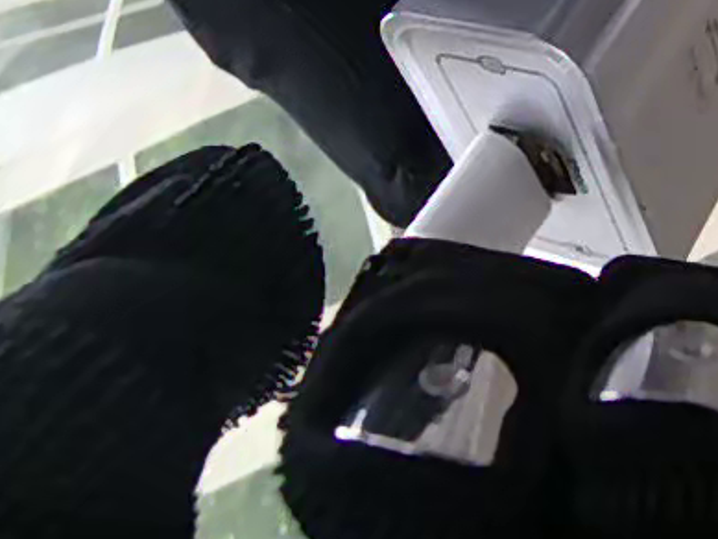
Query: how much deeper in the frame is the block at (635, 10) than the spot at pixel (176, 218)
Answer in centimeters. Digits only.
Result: 2.6
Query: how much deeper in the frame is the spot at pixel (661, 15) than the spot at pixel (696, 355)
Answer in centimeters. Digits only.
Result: 4.8
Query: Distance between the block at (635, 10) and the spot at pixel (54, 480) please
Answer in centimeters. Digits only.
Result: 7.8
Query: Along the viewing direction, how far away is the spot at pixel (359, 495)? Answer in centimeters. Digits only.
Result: 6.9
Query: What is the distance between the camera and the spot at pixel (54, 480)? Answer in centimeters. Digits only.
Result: 6.9
